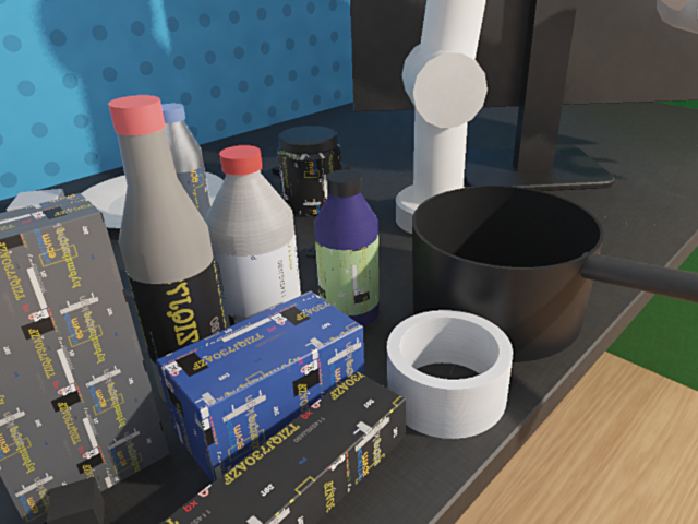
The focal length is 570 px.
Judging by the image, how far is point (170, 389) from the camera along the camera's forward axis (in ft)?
1.300

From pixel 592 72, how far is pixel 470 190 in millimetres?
371

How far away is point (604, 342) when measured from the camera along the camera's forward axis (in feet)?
1.715

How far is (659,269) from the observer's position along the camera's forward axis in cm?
41.1

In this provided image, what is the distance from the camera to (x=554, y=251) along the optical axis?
0.575m

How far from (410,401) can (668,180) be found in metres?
0.631

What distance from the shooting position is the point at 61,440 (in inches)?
14.27

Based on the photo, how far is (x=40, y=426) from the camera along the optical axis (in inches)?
13.80

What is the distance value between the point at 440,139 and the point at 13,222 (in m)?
0.446

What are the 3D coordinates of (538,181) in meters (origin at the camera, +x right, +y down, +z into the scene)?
(0.273, -0.116, 0.807)

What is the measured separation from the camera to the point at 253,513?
32.9cm

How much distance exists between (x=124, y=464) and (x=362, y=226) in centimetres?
25.2

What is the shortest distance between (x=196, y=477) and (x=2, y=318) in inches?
6.51

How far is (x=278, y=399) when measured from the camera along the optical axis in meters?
0.395

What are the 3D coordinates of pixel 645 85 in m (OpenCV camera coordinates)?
(0.436, -0.259, 0.812)

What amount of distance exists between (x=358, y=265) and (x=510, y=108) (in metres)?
0.816

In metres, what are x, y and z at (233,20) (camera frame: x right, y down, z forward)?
(-0.193, -0.410, 0.990)

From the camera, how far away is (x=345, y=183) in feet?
1.579
